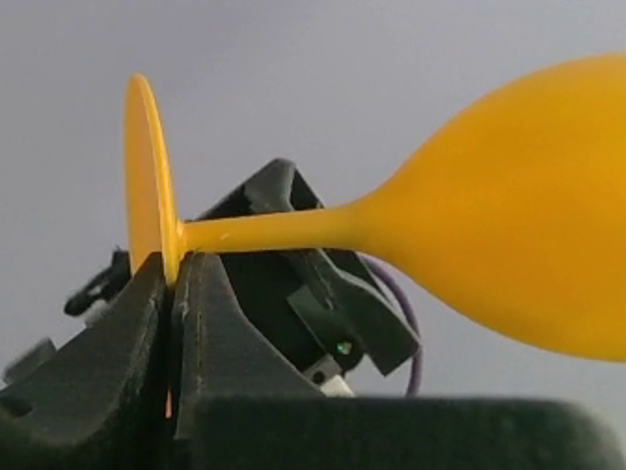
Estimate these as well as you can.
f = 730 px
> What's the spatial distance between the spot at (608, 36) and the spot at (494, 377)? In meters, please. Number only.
0.380
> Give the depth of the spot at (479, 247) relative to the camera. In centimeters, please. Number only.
17.4
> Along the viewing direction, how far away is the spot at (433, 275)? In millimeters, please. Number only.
182
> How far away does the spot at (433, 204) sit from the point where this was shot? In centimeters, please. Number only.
17.6
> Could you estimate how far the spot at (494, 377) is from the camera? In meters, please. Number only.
0.843
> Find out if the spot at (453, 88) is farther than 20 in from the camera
Yes.
